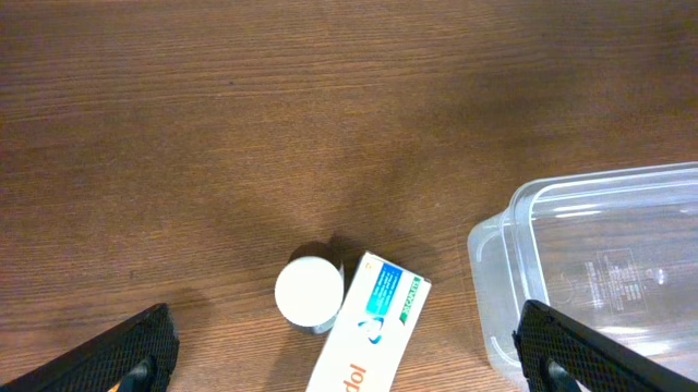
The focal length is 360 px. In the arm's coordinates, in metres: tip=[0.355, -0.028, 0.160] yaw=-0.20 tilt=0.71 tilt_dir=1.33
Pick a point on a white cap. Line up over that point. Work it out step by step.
White cap: pixel (309, 290)
Where the gripper would land: (342, 309)
Gap right in the image ≈ -0.014 m
Gap up in the image ≈ 0.008 m
Image right, in the arm's axes = (cos(yaw), sin(yaw)) = (cos(-0.20), sin(-0.20)) = (0.980, -0.199)
Image up, in the arm's axes = (-sin(yaw), cos(yaw)) = (0.199, 0.980)
Move = gap right × image right + gap up × image up = -0.014 × (0.980, -0.199) + 0.008 × (0.199, 0.980) = (-0.012, 0.011) m
Target = tip + move = (0.355, -0.028) + (-0.012, 0.011) = (0.343, -0.017) m
Length of the move = √((-0.012)² + 0.011²) = 0.016 m
Lined up before moving (within 0.02 m)? 0.016 < 0.02, so yes
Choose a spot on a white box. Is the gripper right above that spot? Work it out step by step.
White box: pixel (357, 364)
Where the gripper would land: (342, 309)
Gap right in the image ≈ 0.012 m
Gap up in the image ≈ -0.037 m
Image right, in the arm's axes = (cos(yaw), sin(yaw)) = (cos(-0.20), sin(-0.20)) = (0.980, -0.199)
Image up, in the arm's axes = (-sin(yaw), cos(yaw)) = (0.199, 0.980)
Move = gap right × image right + gap up × image up = 0.012 × (0.980, -0.199) + (-0.037) × (0.199, 0.980) = (0.004, -0.039) m
Target = tip + move = (0.355, -0.028) + (0.004, -0.039) = (0.359, -0.067) m
Length of the move = √(0.004² + (-0.039)²) = 0.039 m
Lined up (within 0.02 m)? 0.039 ≥ 0.02, so no
